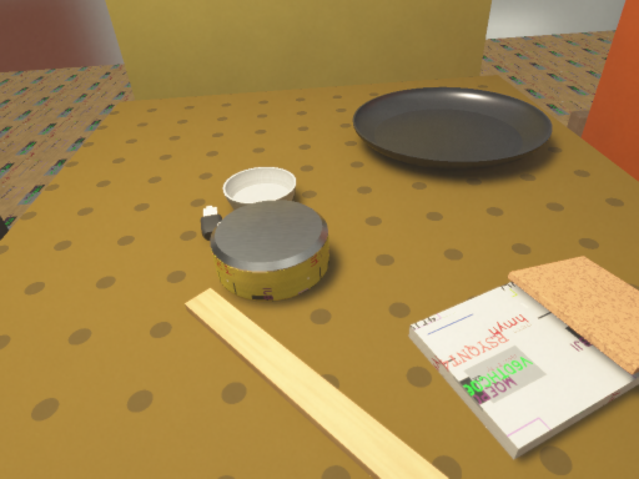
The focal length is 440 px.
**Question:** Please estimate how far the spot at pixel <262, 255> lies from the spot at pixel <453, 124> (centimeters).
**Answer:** About 33 cm.

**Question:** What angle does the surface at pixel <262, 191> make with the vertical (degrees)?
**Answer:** About 90 degrees.

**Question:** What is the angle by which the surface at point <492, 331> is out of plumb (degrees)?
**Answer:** About 90 degrees.

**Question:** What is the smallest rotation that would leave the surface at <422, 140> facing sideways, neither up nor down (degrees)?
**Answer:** About 90 degrees.

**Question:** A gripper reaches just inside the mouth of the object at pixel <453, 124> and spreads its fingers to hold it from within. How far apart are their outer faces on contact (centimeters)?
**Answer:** About 20 cm.

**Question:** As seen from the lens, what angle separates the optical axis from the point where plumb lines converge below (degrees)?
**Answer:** About 53 degrees.

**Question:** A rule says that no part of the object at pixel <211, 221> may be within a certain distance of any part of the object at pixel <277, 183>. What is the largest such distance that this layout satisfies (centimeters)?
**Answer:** About 1 cm.

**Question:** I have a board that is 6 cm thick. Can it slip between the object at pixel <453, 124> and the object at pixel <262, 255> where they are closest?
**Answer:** Yes.

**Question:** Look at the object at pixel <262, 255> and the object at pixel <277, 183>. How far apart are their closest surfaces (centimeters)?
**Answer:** About 2 cm.

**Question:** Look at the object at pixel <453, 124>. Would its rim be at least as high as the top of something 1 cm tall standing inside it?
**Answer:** Yes.

